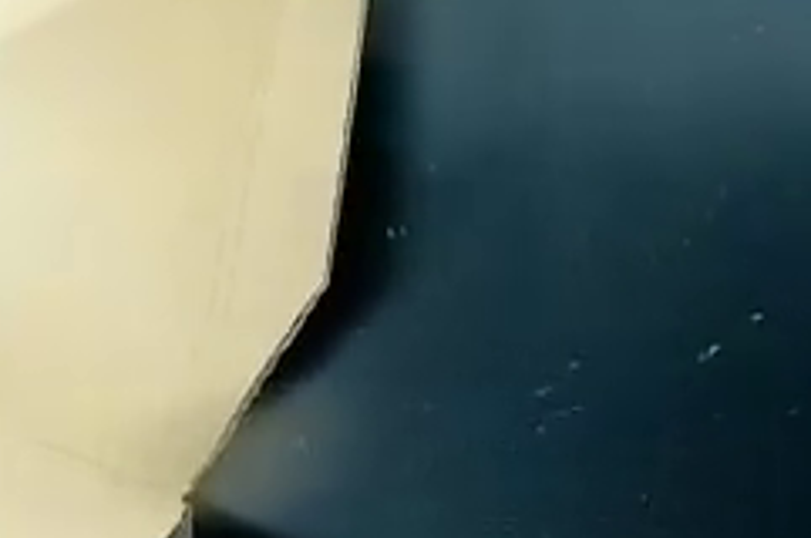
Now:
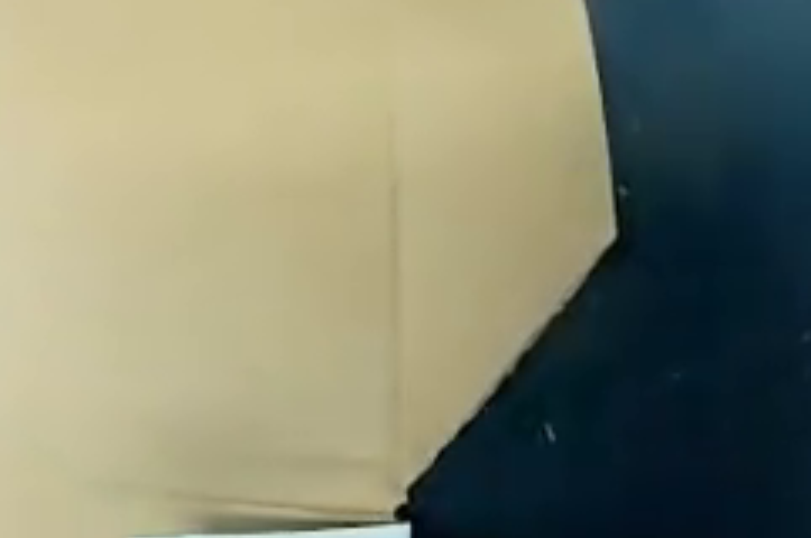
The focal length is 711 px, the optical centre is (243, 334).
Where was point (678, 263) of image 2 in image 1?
[427, 312]
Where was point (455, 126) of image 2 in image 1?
[273, 177]
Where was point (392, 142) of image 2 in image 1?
[234, 190]
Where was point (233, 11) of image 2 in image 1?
[168, 71]
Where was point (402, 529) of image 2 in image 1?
[186, 510]
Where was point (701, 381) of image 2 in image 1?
[428, 427]
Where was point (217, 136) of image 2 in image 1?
[139, 176]
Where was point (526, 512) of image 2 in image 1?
[275, 514]
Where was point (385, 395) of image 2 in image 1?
[194, 396]
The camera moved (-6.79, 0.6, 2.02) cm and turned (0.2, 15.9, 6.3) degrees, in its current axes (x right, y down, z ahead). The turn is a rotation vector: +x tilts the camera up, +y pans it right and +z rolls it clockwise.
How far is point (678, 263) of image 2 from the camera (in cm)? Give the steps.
In image 1: (427, 312)
Lens distortion: too large to triangulate
Depth by eye ~ 9.2 cm
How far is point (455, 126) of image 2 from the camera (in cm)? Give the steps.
In image 1: (273, 177)
Lens distortion: too large to triangulate
Depth by eye ~ 10.7 cm
